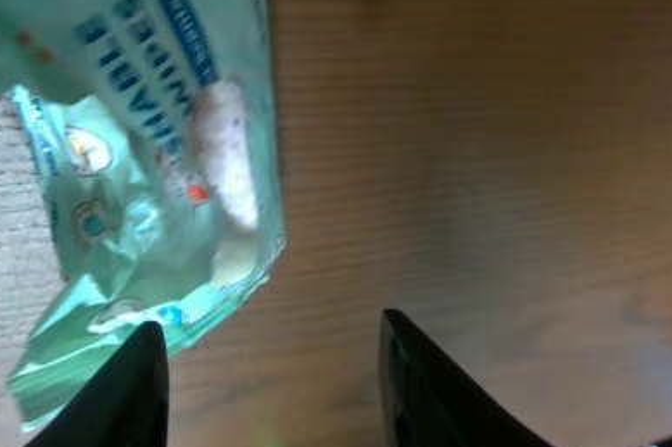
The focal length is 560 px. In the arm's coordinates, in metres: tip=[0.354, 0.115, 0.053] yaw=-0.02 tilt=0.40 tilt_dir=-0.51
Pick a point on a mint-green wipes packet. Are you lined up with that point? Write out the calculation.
Mint-green wipes packet: at (97, 7)
Spot straight below the gripper: (227, 291)
Offset right in the picture: about -0.015 m
Offset up in the picture: about 0.055 m
Picture right, in the arm's axes = (cos(yaw), sin(yaw)) = (cos(-0.02), sin(-0.02)) = (1.000, -0.020)
Picture up, in the arm's axes = (-sin(yaw), cos(yaw)) = (0.020, 1.000)
Move = offset right * picture right + offset up * picture up = -0.015 * (1.000, -0.020) + 0.055 * (0.020, 1.000) = (-0.014, 0.055) m
New position = tip + move = (0.354, 0.115) + (-0.014, 0.055) = (0.340, 0.170) m
Distance to move = sqrt((-0.014)^2 + 0.055^2) = 0.057 m
Lined up (within 0.02 m)? 0.057 >= 0.02, so no
